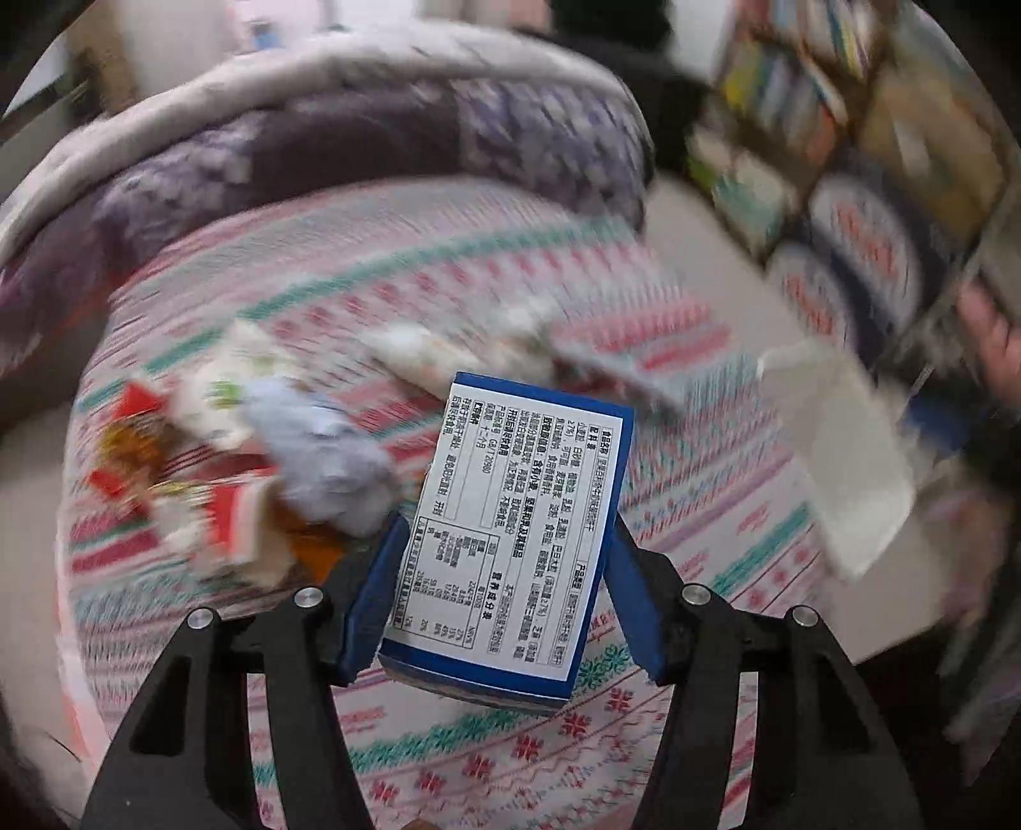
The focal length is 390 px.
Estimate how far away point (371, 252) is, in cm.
30.0
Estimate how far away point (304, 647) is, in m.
0.058
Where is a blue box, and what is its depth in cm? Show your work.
Pixel: (511, 530)
Endpoints: (414, 518), (605, 569)
Span in the image = √((605 − 414)² + (569 − 518)²) = 198 px
Real span ≈ 5.6 cm
Depth = focal length × real span ÷ span in the image = 390 × 5.6 ÷ 198 = 11.0 cm
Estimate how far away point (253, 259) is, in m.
0.292
